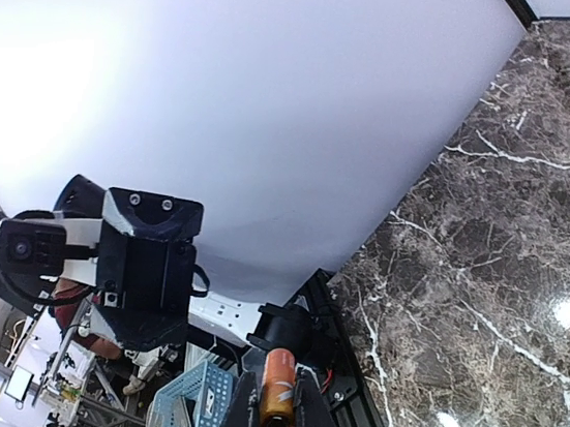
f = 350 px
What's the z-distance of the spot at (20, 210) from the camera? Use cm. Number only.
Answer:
58.0
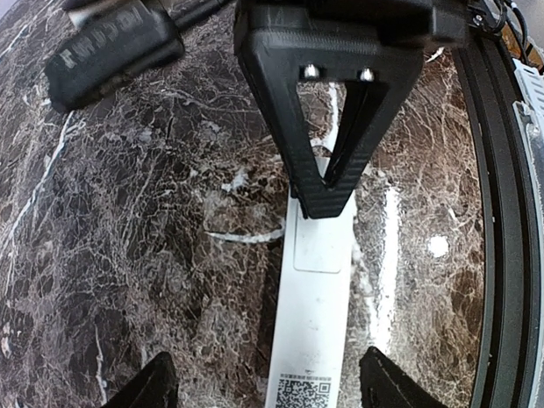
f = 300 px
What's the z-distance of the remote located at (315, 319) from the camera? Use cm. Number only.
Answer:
13.8
